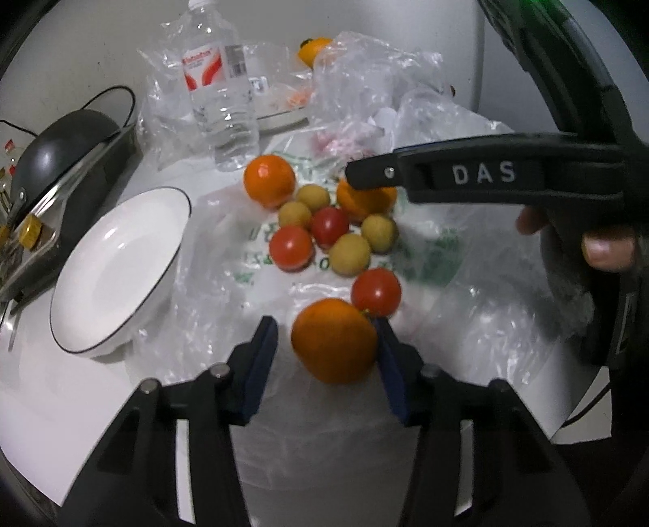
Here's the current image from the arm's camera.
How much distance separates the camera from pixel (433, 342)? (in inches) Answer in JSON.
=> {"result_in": 4.7}
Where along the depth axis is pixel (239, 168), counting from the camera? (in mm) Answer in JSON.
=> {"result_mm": 266}
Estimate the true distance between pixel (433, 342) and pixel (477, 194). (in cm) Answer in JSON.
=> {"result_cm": 8.6}
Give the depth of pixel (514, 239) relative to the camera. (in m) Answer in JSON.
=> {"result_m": 0.154}
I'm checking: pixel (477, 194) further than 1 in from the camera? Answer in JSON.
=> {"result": true}
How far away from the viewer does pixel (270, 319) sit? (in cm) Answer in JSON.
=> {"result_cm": 11.0}
